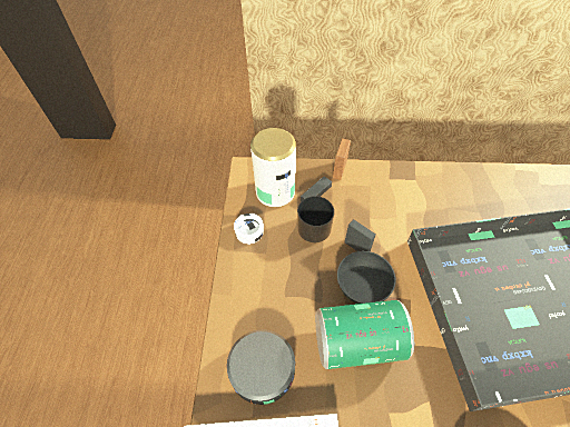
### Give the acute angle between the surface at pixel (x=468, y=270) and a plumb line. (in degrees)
About 90°.

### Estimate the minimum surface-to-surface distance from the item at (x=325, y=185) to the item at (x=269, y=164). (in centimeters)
About 1.3 centimetres.

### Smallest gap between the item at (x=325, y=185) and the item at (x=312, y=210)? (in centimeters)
About 1.5 centimetres.

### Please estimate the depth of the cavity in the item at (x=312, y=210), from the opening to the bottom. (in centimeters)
About 4.2 centimetres.

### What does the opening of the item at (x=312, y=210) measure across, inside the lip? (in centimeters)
About 5.3 centimetres.

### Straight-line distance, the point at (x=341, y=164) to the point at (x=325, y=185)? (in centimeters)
About 4.3 centimetres.

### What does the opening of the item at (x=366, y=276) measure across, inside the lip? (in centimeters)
About 7.9 centimetres.

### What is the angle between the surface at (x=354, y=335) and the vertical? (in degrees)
About 72°.

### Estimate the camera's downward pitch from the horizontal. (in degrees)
About 56°.

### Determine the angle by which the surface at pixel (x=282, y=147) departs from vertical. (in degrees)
About 89°.

